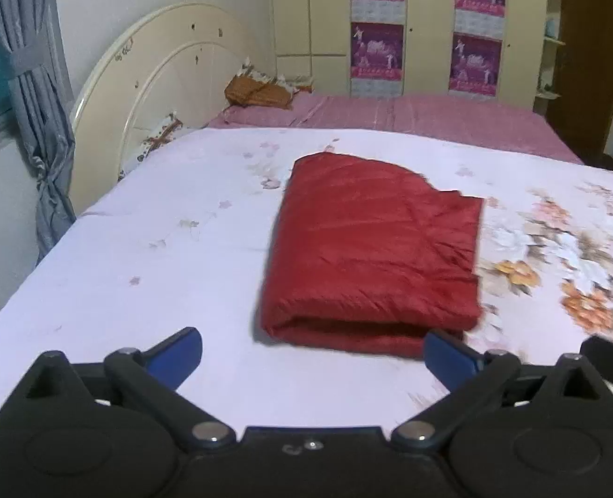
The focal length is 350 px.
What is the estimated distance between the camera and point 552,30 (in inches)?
75.98

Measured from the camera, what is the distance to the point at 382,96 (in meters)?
2.40

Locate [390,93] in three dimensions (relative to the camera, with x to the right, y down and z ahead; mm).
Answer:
(622, -1164, 2372)

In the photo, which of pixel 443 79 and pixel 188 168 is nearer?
pixel 188 168

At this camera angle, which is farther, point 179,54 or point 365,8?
point 365,8

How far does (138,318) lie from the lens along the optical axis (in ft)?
1.24

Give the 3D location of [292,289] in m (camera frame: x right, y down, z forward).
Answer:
(-0.013, 0.038, 0.327)

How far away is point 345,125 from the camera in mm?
1632

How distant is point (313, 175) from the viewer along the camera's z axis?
1.652 feet

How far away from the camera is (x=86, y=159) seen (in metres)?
0.87

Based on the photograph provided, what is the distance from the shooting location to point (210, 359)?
33.7 cm

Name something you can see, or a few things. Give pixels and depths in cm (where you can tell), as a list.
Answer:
- cream headboard (150, 86): 109.2 cm
- grey curtain (28, 72)
- brown cushion (260, 93): 174.6 cm
- red quilted jacket (377, 250): 35.4 cm
- brown door (589, 54)
- pink sheet (416, 119): 158.8 cm

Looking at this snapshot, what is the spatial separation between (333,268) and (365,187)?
159 mm

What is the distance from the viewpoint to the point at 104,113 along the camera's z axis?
0.91 m

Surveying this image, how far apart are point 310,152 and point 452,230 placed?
40.0cm

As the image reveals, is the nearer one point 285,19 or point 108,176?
point 108,176

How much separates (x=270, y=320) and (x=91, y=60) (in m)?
1.09

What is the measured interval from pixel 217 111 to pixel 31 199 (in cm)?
109.6
